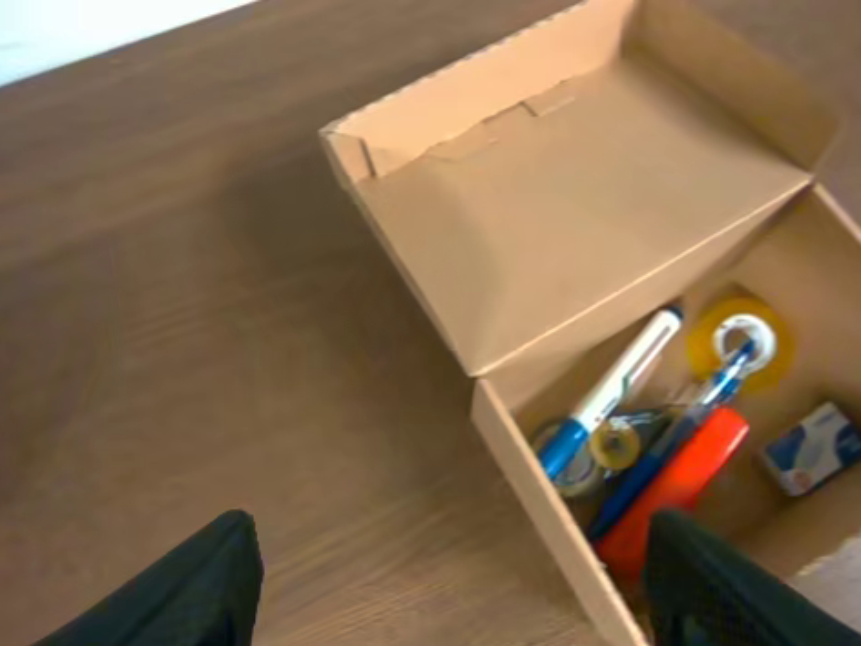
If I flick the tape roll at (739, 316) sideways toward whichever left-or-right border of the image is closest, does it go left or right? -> Right
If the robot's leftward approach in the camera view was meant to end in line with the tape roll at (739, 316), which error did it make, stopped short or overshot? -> Overshot
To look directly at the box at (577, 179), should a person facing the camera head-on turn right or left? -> Left
